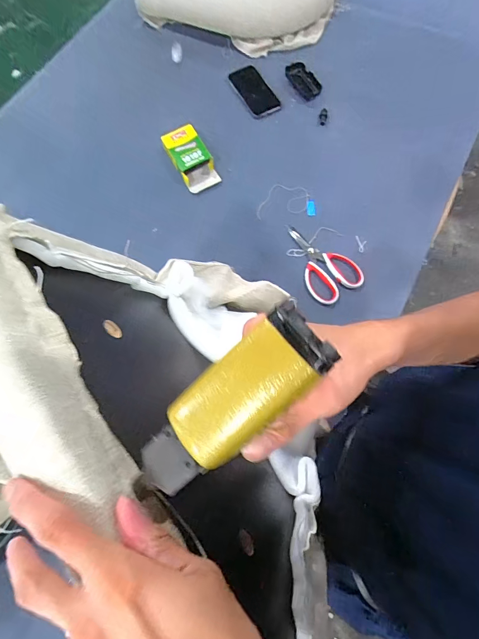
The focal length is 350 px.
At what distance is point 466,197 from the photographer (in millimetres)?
1643

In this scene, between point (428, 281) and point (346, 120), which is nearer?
point (346, 120)

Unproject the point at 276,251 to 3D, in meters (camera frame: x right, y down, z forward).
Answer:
(0.077, -0.145, 0.747)

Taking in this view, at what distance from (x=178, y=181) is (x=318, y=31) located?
591 mm

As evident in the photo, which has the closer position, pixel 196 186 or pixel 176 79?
pixel 196 186

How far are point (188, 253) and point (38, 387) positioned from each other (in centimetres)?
61.1

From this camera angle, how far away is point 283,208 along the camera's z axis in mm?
761

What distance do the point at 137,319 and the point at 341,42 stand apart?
93.7 centimetres

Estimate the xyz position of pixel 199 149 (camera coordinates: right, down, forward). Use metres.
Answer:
(-0.089, -0.378, 0.786)

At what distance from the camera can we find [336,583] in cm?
39.1

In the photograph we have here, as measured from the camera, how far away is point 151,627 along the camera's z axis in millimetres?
160

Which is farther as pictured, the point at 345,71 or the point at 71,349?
the point at 345,71

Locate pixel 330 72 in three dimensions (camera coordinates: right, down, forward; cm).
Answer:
(22.8, -62.0, 88.7)

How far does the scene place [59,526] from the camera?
0.177m

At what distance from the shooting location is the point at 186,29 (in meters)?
0.926

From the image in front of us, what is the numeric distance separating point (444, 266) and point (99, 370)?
153.3 cm

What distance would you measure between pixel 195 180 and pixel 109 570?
771 mm

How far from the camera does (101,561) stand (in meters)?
0.172

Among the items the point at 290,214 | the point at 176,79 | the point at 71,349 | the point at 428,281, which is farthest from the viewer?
the point at 428,281

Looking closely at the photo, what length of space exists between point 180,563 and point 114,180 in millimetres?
808

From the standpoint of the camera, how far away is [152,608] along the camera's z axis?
16.4cm

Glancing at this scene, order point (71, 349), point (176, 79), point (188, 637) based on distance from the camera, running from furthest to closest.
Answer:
point (176, 79), point (71, 349), point (188, 637)

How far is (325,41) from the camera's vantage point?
3.027 ft
